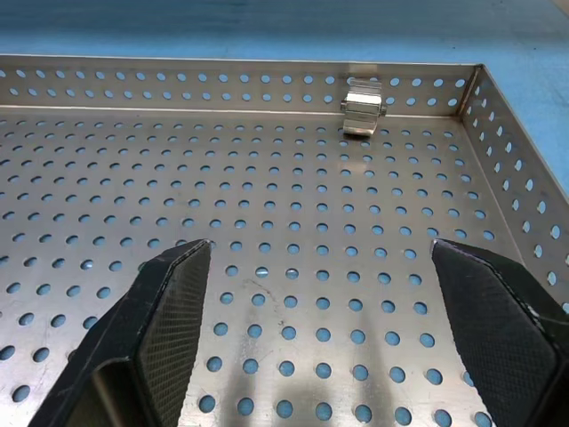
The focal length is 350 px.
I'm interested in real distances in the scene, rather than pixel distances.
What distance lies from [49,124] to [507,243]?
1.029 ft

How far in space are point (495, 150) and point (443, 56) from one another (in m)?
0.15

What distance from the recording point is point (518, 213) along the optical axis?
18.7 cm

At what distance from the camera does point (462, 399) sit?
136 millimetres

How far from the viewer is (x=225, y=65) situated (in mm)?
238

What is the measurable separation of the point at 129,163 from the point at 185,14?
24.1 centimetres

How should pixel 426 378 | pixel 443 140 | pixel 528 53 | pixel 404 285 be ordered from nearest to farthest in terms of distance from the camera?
pixel 426 378 < pixel 404 285 < pixel 443 140 < pixel 528 53

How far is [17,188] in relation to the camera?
214 millimetres

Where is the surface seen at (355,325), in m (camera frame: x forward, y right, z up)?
(0.156, 0.034, -0.049)

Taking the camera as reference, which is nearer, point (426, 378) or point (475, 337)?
point (475, 337)

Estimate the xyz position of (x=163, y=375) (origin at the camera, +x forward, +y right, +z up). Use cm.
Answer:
(6.5, -2.2, -3.0)

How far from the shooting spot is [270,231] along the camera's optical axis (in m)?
0.19

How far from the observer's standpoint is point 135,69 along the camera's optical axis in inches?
9.67

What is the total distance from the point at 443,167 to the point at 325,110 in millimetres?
94

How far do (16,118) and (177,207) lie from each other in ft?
0.55

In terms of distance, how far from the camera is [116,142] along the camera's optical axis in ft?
0.80

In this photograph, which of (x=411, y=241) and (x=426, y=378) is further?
(x=411, y=241)

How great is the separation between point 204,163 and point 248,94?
68mm

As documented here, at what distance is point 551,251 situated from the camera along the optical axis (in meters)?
0.17

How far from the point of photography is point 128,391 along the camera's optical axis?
5.7 cm

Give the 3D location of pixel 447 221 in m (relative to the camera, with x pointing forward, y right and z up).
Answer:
(0.195, 0.094, -0.003)

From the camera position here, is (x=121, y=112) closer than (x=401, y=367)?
No

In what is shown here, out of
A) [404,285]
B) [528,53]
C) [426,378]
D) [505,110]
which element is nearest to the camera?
[426,378]
